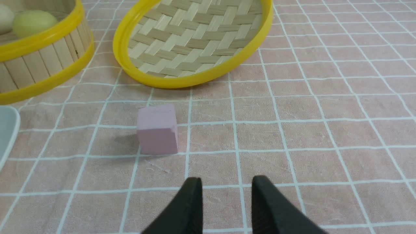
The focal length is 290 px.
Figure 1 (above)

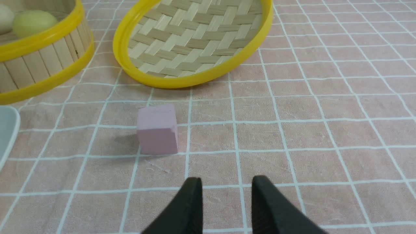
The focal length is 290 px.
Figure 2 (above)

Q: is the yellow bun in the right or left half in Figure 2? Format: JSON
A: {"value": "left"}
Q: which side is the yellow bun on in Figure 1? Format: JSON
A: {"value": "left"}
